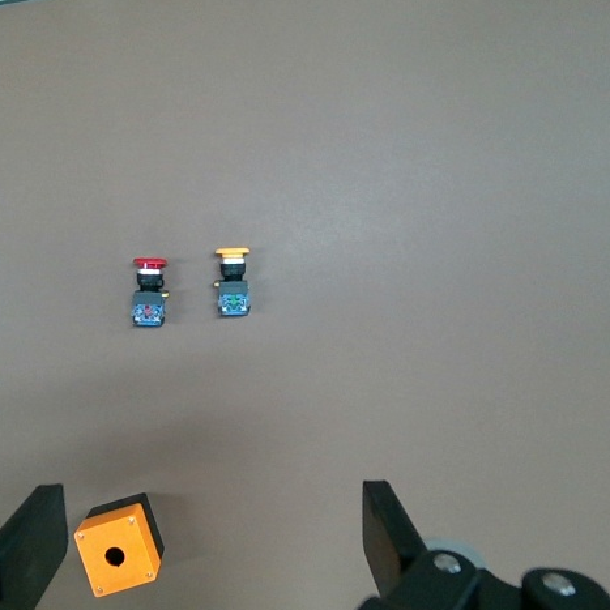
Prompt: To grab the orange-capped push button located at (118, 537), do I steer left or right? Reply in plain English.
Response: From what I can see, left.

Prompt: Tell me whether the hand should shift up or down, as the wrist camera sees it, to point at the orange-capped push button located at (118, 537). Reply in plain English.
Response: It has to go down to point at the orange-capped push button located at (118, 537).

Prompt: Given the gripper's current pointing direction, how far ahead of the fingertips is the orange-capped push button located at (118, 537)? Round it. Reply in plain English.
Response: 36 cm from the fingertips.

